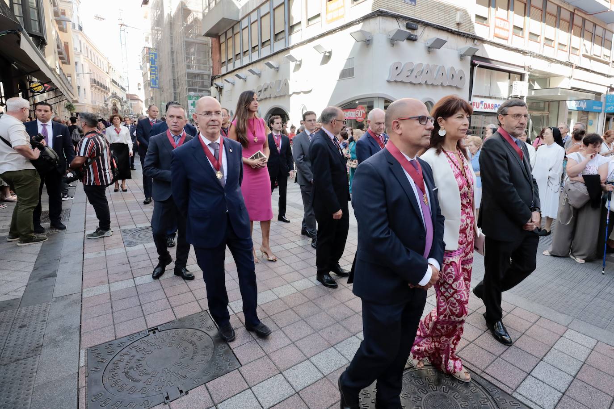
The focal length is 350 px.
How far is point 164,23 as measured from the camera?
40219 millimetres

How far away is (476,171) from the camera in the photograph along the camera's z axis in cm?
643

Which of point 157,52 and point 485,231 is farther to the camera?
point 157,52

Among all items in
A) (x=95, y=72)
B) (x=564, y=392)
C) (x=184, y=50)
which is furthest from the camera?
(x=95, y=72)

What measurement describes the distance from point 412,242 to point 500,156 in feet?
4.98

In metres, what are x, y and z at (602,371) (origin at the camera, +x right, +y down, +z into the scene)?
(2.29, 1.30, 2.70)

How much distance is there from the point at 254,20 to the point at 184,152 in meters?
23.3

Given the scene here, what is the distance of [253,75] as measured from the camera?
2341 centimetres

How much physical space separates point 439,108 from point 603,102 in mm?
30881

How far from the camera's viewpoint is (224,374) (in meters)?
2.66

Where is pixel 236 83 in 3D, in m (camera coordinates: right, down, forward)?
(-5.21, -8.89, 25.62)

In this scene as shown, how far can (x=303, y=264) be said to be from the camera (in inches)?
193

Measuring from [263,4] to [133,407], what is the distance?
23.9 meters

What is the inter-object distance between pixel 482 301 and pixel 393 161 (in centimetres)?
271

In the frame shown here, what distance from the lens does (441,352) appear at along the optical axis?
2.62 metres

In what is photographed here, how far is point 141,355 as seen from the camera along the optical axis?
288 centimetres

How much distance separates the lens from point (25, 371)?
269cm

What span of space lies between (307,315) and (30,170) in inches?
203

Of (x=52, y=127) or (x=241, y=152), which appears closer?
(x=241, y=152)

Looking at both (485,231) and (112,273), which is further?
(112,273)

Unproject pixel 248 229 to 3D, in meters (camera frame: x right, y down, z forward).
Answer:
(-0.51, 0.22, 3.05)

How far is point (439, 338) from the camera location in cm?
262

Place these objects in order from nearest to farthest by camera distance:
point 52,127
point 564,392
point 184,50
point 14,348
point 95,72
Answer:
point 564,392 → point 14,348 → point 52,127 → point 184,50 → point 95,72
